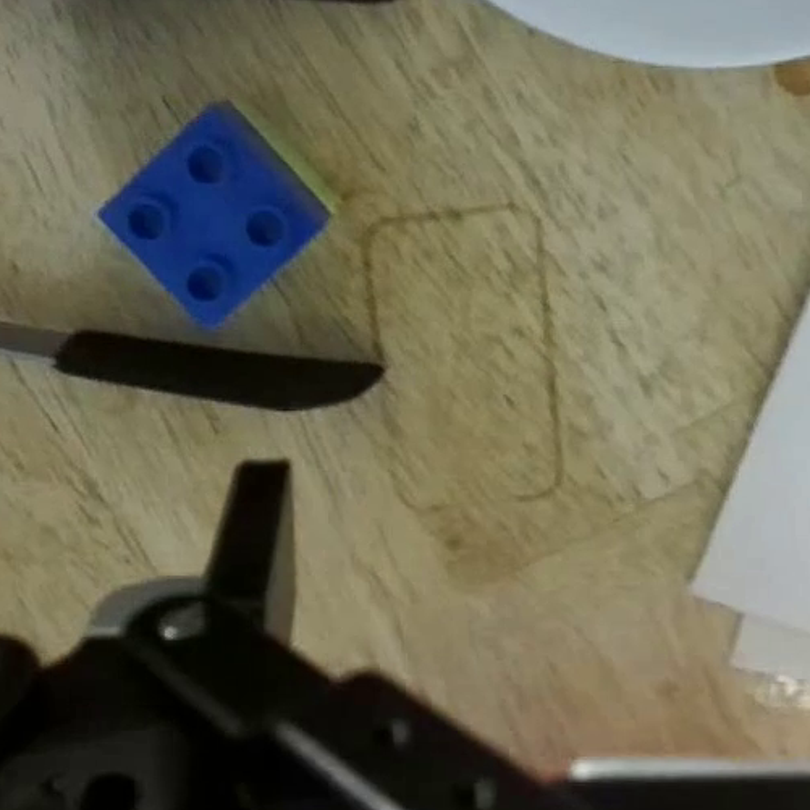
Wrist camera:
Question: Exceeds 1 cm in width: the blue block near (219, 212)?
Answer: Yes

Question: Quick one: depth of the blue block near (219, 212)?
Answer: 227 mm

